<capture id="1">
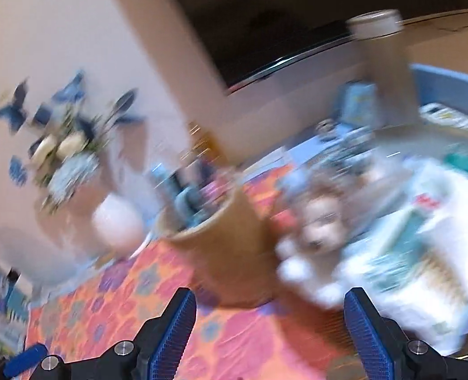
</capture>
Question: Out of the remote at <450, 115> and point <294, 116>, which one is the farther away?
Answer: Point <294, 116>

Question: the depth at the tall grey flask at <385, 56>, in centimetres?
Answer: About 30.3 cm

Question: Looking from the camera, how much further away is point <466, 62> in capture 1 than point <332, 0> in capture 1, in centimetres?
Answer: About 14.5 cm

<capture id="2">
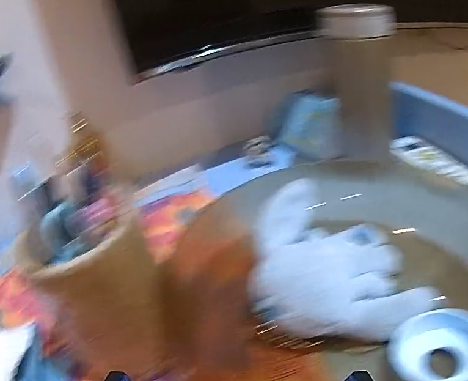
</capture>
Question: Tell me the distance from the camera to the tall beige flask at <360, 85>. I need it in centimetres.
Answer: About 37.7 cm

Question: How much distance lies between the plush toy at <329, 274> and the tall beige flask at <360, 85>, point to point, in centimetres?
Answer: About 22.8 cm

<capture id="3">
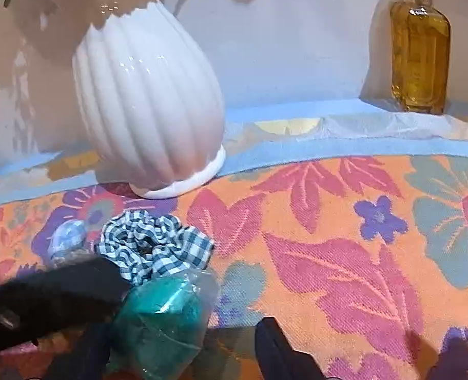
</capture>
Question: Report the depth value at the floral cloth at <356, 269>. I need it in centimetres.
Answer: About 14.0 cm

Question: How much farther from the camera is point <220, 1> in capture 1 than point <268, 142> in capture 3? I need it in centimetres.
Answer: 10.8 cm

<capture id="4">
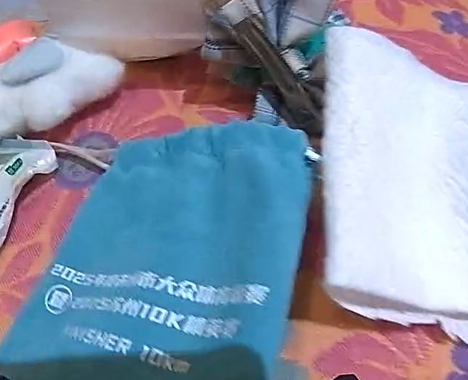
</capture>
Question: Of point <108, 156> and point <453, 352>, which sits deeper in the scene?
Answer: Point <108, 156>

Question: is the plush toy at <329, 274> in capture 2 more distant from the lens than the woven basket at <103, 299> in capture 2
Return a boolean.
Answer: True

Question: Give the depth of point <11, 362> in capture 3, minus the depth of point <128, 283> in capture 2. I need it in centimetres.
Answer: -8.3 cm

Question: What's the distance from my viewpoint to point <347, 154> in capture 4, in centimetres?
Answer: About 13.0 cm

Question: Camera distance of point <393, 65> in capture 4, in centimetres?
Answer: About 15.8 cm

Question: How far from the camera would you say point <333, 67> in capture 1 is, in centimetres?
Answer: About 50.0 cm

